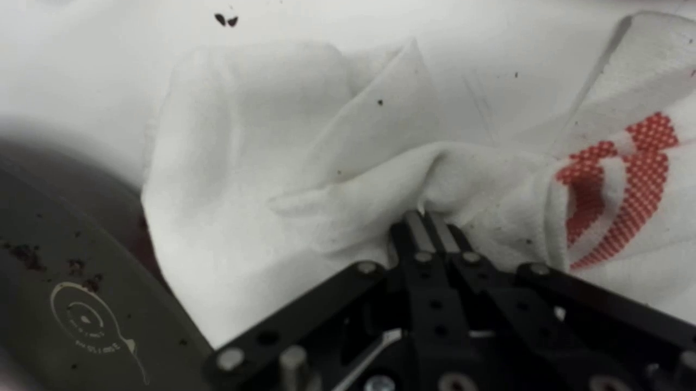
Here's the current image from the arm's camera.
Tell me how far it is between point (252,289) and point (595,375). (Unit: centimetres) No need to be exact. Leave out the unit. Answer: 13
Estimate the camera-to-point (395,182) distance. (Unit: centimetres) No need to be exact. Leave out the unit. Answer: 16
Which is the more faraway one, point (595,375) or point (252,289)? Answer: point (252,289)
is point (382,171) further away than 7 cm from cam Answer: yes
